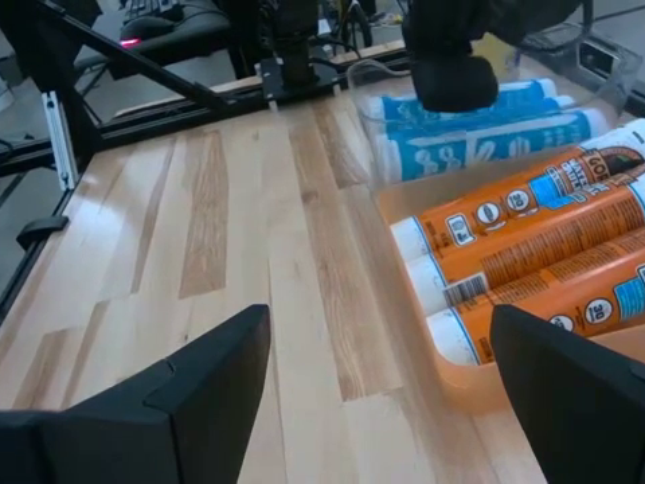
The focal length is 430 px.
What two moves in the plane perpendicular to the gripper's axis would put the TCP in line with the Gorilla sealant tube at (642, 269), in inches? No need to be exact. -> right: 7, then down: 2
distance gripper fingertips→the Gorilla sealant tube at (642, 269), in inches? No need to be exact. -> 9
